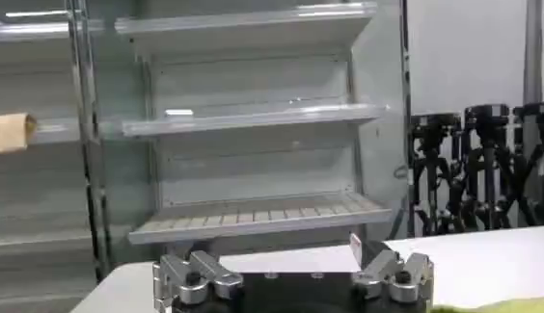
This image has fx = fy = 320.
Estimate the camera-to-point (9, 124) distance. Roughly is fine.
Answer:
3 feet
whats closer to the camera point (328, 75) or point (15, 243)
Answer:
point (15, 243)
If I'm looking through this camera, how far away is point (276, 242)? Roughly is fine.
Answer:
5 feet
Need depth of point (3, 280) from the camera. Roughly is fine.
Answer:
4 feet
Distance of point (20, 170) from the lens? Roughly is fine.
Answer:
4 feet
